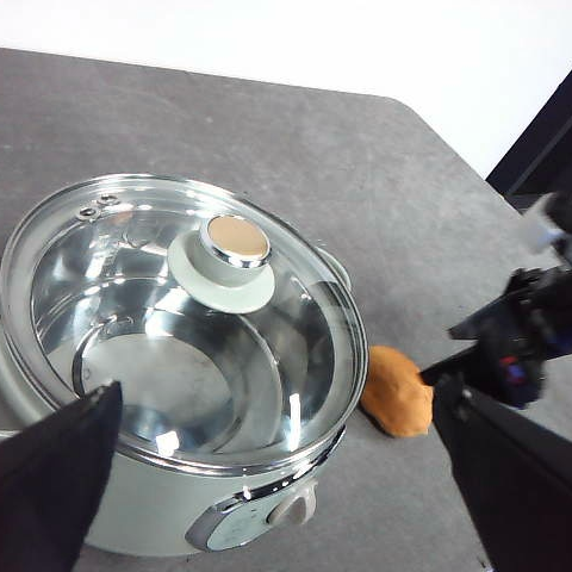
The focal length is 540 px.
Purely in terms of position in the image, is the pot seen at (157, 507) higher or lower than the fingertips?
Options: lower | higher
lower

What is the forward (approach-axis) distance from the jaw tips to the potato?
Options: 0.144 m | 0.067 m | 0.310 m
0.310 m

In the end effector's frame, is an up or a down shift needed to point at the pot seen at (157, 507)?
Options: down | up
down

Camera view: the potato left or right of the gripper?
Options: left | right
right

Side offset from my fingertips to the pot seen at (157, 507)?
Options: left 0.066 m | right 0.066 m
left 0.066 m

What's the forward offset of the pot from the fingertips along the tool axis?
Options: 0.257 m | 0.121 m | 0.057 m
0.121 m

